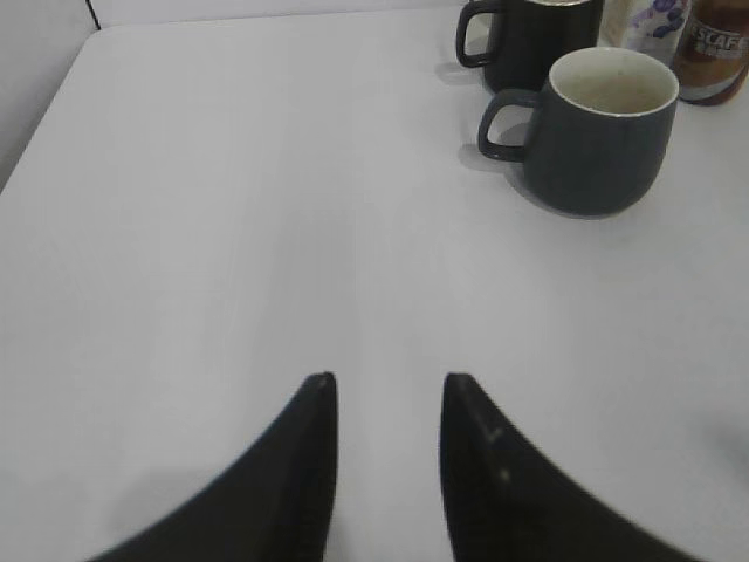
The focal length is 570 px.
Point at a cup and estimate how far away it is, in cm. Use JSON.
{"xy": [612, 134], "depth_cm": 34.5}
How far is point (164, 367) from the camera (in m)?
0.327
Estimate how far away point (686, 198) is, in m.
0.405
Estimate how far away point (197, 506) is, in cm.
7.2
